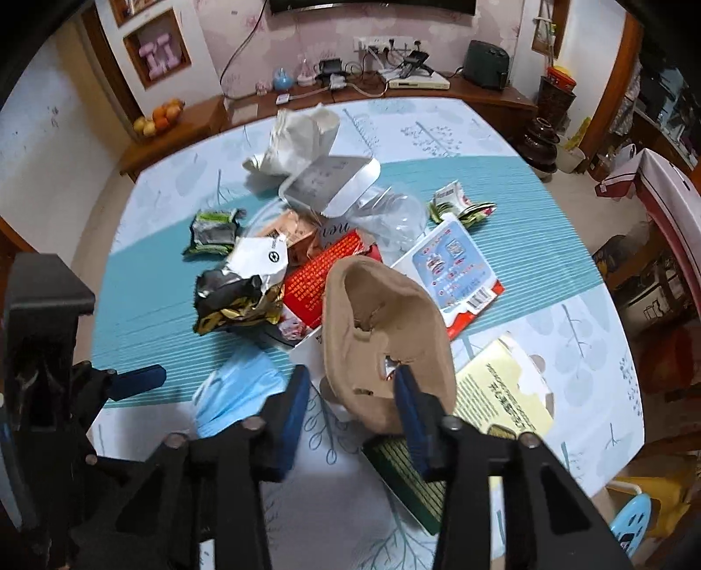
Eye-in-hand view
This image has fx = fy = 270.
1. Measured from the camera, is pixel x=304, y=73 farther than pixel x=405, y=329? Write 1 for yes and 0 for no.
1
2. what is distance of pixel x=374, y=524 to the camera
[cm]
about 15.4 cm
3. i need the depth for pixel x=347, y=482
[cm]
about 17.1 cm
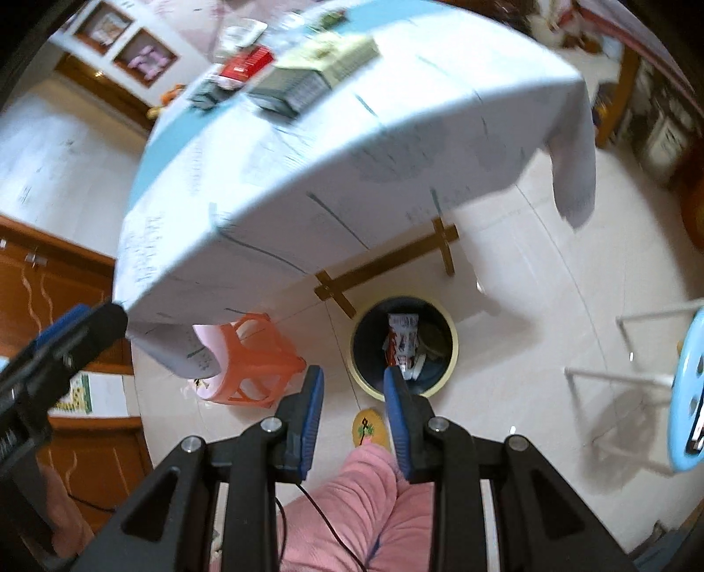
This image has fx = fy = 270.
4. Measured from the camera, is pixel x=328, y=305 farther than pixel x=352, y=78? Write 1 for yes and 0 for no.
1
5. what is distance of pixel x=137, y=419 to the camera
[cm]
about 121.9 cm
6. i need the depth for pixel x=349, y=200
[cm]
about 23.3 cm
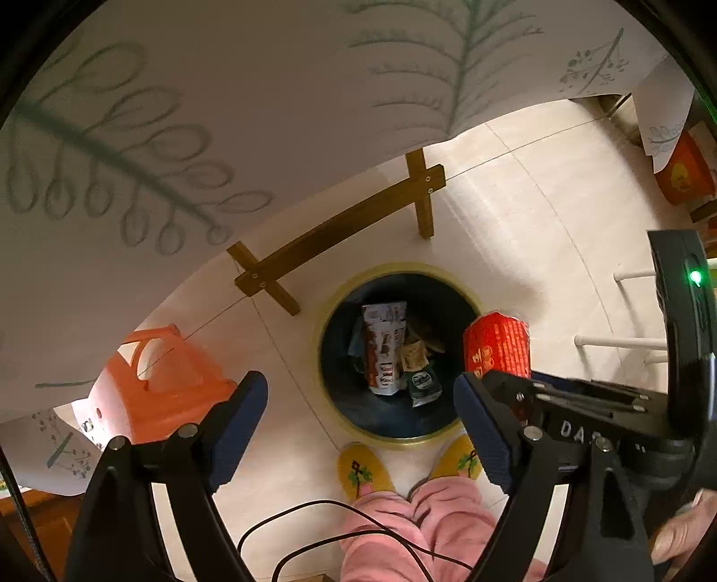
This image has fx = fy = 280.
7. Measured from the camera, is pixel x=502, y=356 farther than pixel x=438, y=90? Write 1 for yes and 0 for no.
1
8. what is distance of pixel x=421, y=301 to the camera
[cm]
about 43.7 cm
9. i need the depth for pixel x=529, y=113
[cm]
about 59.5 cm
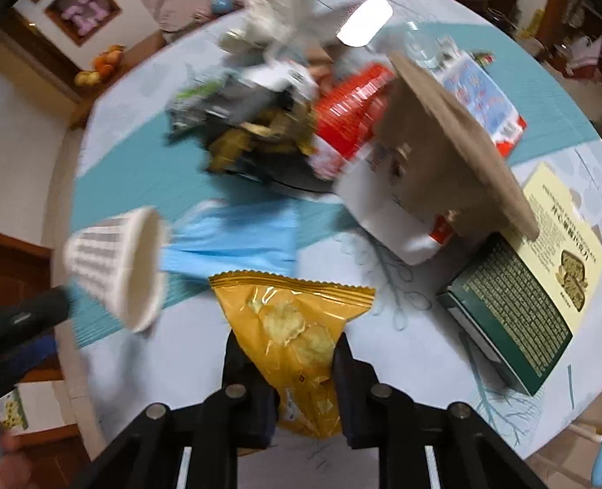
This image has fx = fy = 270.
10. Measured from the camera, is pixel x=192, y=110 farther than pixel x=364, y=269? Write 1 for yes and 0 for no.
1
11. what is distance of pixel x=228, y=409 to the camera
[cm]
about 6.5 cm
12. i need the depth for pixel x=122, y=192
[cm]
about 22.3 cm
